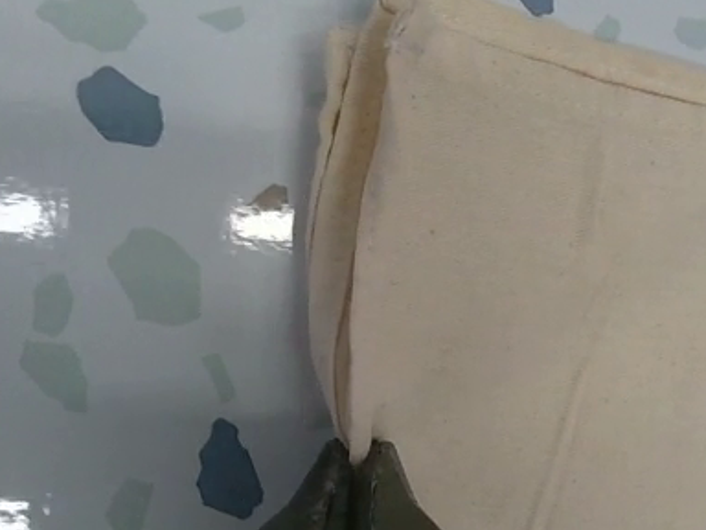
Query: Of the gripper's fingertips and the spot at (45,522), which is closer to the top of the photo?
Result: the gripper's fingertips
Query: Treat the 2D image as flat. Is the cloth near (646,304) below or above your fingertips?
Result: above
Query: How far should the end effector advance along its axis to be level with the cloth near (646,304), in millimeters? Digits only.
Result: 37
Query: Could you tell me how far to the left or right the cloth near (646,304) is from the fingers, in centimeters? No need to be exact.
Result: 7 to the right
